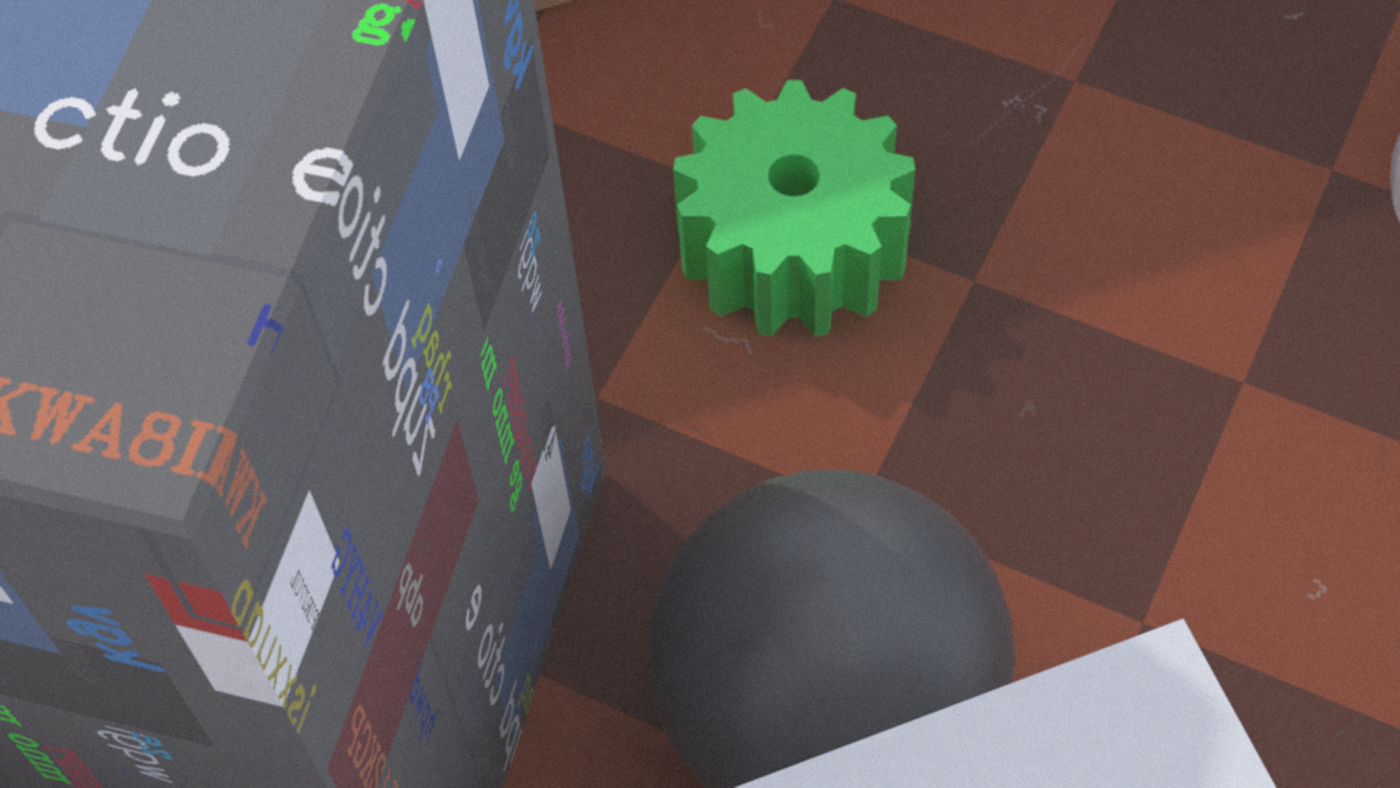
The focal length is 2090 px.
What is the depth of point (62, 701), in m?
0.173
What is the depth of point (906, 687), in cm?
20.8
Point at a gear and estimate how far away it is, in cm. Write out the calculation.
Location: (794, 208)
Endpoints: (794, 80), (794, 317)
Size in the image = 317 - 80 = 237 px
True size ~ 3.1 cm
Distance from the camera = focal length * true size / size in the image = 2090 * 3.1 / 237 = 27.3 cm
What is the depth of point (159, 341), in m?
0.141
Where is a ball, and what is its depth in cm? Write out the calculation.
Location: (819, 623)
Endpoints: (648, 672), (980, 547)
Size in the image = sqrt((980 - 648)**2 + (672 - 547)**2) = 355 px
True size ~ 3.7 cm
Distance from the camera = focal length * true size / size in the image = 2090 * 3.7 / 355 = 21.8 cm
